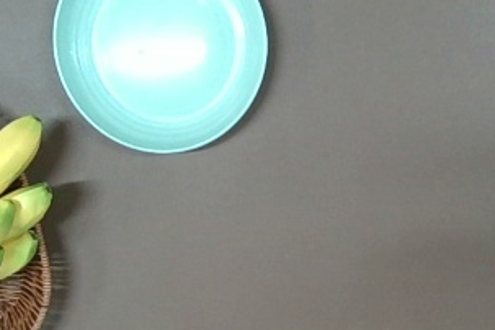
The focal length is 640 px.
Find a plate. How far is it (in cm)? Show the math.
Location: (159, 25)
Opposite edges: (54, 41), (267, 41)
Apparent size = 267 - 54 = 213 px
Physical size ≈ 19.7 cm
Distance from the camera = focal length * physical size / apparent size = 640 * 19.7 / 213 = 59.2 cm
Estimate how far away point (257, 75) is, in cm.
58.5
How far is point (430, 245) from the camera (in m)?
0.637
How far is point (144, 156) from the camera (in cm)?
62.6
